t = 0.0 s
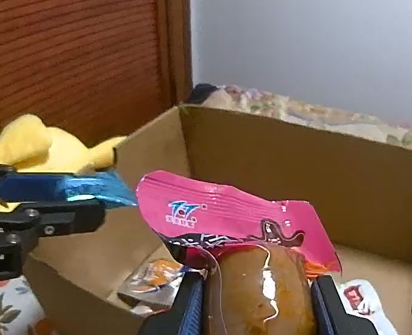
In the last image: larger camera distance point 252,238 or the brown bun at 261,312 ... Point 252,238
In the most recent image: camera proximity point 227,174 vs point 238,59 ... Point 227,174
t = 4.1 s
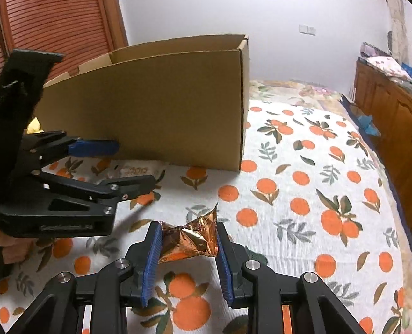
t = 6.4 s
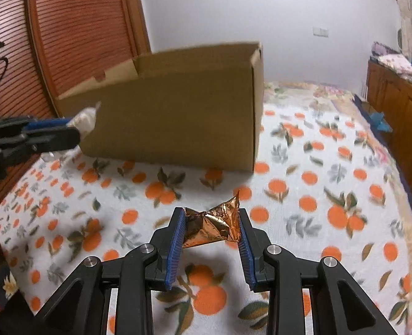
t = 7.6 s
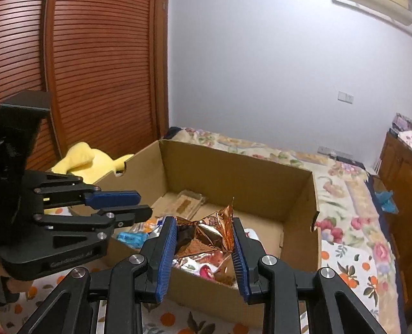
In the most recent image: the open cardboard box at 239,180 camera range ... 366 millimetres
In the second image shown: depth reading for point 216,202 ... 178 millimetres
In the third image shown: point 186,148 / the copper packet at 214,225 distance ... 121 millimetres
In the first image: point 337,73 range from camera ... 1973 millimetres
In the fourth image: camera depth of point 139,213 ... 178 millimetres
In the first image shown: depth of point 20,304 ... 324 millimetres
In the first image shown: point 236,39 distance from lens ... 2209 millimetres
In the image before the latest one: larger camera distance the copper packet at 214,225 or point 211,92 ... Point 211,92
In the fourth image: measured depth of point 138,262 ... 74 millimetres
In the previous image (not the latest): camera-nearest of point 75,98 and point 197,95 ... Point 197,95
